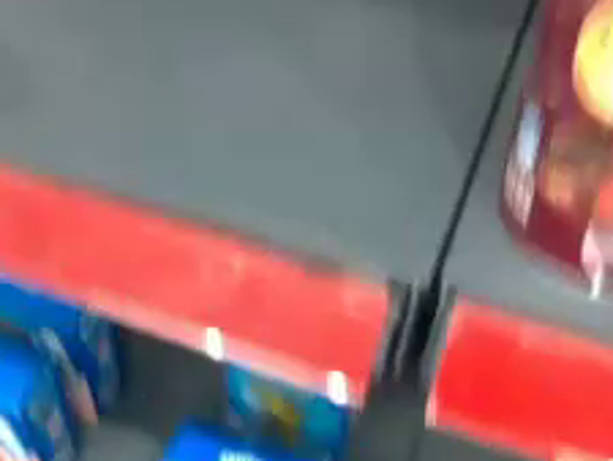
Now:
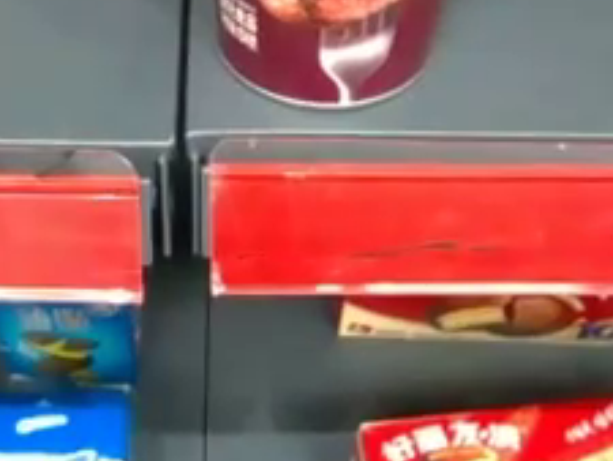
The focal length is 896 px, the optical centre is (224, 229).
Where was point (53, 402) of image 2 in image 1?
[257, 451]
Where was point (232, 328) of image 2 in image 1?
[444, 441]
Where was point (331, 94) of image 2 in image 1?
[583, 282]
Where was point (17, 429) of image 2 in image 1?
out of view
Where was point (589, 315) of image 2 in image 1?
out of view
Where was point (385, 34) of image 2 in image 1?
out of view
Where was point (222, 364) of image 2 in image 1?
out of view
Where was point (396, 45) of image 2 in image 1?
out of view
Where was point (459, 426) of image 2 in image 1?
out of view
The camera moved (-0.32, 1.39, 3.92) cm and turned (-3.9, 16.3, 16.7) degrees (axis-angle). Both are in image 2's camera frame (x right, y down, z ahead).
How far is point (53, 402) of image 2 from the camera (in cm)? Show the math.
Same point in image 1: (257, 451)
Lens distortion: small
With the camera's turn undone = (257, 451) rotated by (3.9, -16.3, -16.7) degrees = (58, 410)
Disparity in y = 410 - 402 = 8 px, too small to triangulate
Depth ≈ 53.6 cm
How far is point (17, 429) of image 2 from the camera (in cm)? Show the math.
Same point in image 1: out of view, so can't triangulate
Depth ≈ 52.5 cm
